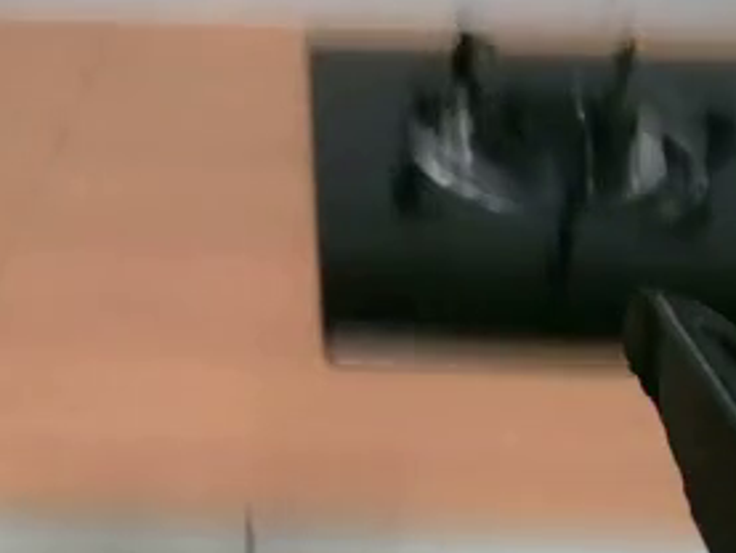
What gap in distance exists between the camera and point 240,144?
0.620 metres

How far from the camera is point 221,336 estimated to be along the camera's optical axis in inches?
18.09

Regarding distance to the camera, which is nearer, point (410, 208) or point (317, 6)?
point (410, 208)

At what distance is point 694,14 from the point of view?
0.955m

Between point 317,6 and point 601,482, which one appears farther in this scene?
point 317,6

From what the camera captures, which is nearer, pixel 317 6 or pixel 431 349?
pixel 431 349

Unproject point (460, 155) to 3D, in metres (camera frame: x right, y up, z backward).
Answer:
(0.063, 0.085, -0.631)

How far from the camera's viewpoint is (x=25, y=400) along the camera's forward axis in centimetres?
40.5

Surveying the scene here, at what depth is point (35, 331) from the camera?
0.443m

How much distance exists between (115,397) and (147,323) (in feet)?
0.184

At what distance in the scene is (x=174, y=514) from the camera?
37.9 centimetres

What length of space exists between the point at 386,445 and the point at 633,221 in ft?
0.866

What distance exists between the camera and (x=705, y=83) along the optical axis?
0.767 metres

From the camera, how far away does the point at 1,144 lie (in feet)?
1.925

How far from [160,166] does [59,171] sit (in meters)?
0.069

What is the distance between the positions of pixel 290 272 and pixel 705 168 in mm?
328

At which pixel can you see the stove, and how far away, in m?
(644, 171), 0.646 m

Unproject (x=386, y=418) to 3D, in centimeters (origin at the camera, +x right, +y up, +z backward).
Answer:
(0.8, -7.1, -43.3)
